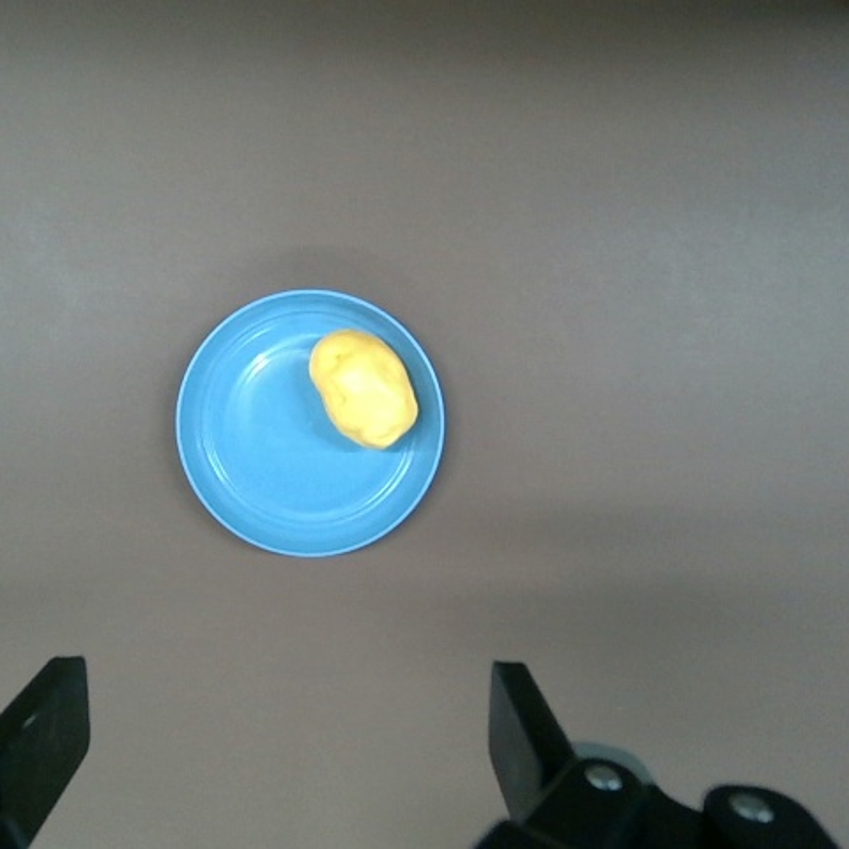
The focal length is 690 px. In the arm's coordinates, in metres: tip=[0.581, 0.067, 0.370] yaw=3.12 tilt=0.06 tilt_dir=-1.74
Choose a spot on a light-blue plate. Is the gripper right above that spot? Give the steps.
Light-blue plate: at (275, 473)
Spot straight below the gripper: (317, 479)
Error right in the image ~ -0.032 m
Error up in the image ~ 0.005 m
Image right, in the arm's axes = (cos(yaw), sin(yaw)) = (cos(3.12), sin(3.12)) = (-1.000, 0.022)
Image up, in the arm's axes = (-sin(yaw), cos(yaw)) = (-0.022, -1.000)
Move = error right * image right + error up * image up = -0.032 * (-1.000, 0.022) + 0.005 * (-0.022, -1.000) = (0.032, -0.006) m
New position = tip + move = (0.581, 0.067) + (0.032, -0.006) = (0.613, 0.061) m
Distance to move = sqrt(0.032**2 + (-0.006)**2) = 0.033 m
Lined up (within 0.02 m)? 0.033 >= 0.02, so no
